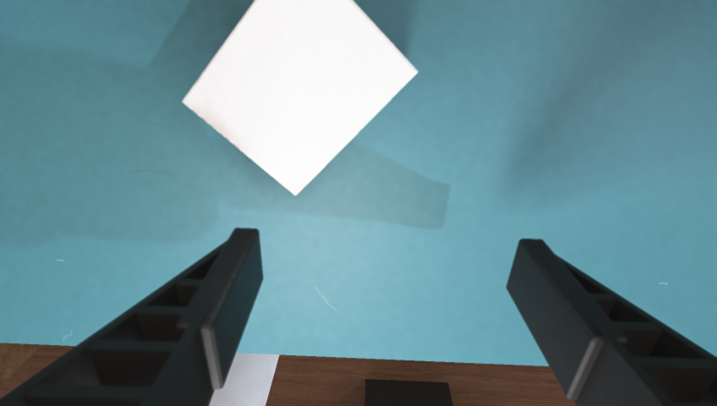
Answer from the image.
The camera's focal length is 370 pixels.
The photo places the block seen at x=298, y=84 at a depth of 77 millimetres.
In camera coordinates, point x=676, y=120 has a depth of 105 millimetres.
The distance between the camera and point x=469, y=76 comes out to 102 millimetres.
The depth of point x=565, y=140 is 109 millimetres.
